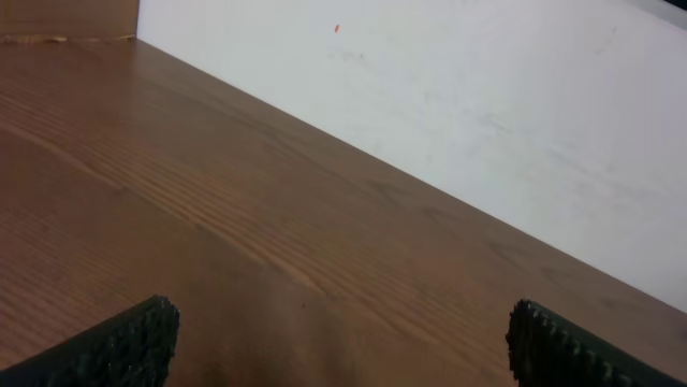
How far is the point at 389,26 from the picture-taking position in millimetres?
530

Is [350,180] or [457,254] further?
[350,180]

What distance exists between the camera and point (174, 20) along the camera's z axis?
609 millimetres

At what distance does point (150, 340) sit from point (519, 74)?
568mm

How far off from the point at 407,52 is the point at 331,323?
1.383ft

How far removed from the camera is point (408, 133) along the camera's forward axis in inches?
23.23

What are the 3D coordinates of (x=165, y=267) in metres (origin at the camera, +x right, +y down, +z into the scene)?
(-0.146, 0.060, 0.281)

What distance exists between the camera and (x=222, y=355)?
24.3cm

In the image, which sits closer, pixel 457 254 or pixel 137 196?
pixel 137 196

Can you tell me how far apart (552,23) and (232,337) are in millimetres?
552

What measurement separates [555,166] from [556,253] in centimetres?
15.2

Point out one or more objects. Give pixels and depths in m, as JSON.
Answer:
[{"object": "white wall", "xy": [483, 108], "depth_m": 0.545}]

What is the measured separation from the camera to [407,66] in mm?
547

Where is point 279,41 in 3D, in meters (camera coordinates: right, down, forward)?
(-0.111, -0.254, 0.579)

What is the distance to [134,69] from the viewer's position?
533 mm

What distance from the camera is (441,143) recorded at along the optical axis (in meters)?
0.583

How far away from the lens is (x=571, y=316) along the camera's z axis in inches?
17.86
